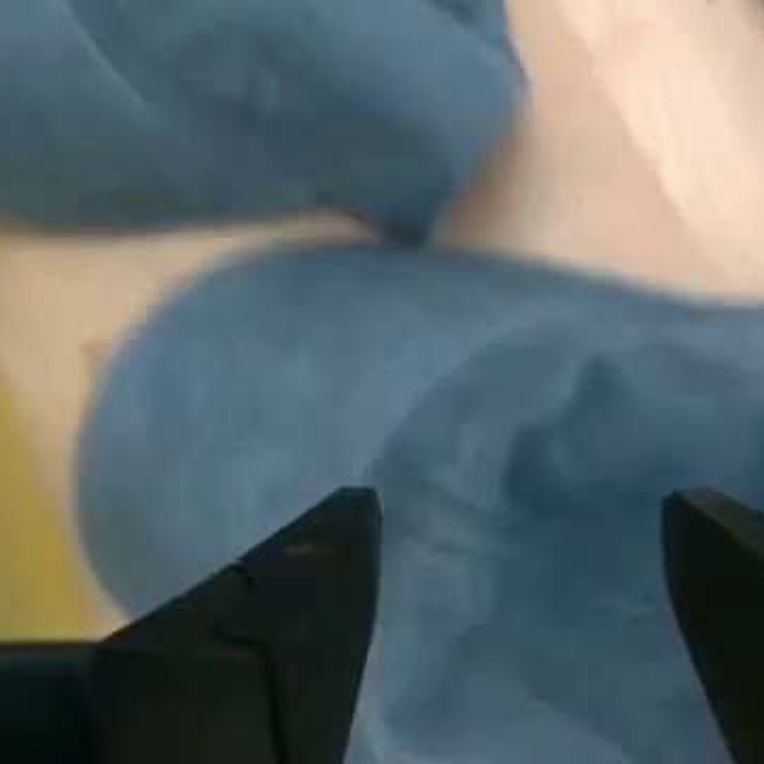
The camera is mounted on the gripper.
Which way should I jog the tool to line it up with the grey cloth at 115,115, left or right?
left
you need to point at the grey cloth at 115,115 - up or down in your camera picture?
up
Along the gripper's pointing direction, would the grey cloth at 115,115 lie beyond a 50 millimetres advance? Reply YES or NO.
YES
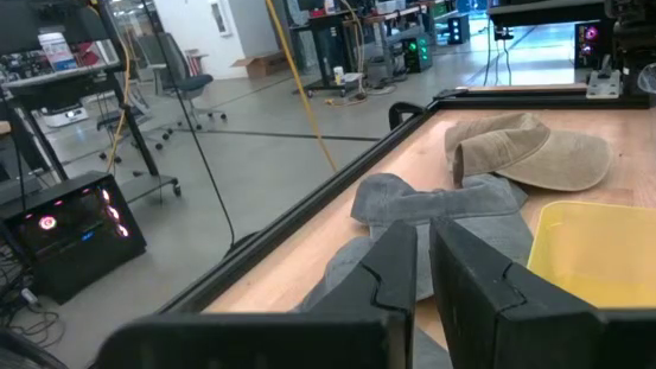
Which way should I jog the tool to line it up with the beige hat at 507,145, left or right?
right
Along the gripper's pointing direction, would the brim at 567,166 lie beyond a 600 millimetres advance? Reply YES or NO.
NO
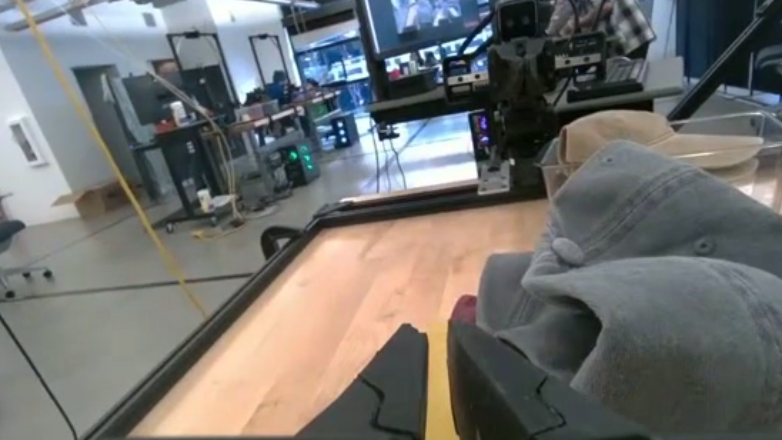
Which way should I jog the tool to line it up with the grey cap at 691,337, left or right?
right
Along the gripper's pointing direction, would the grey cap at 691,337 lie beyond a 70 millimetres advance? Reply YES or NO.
NO
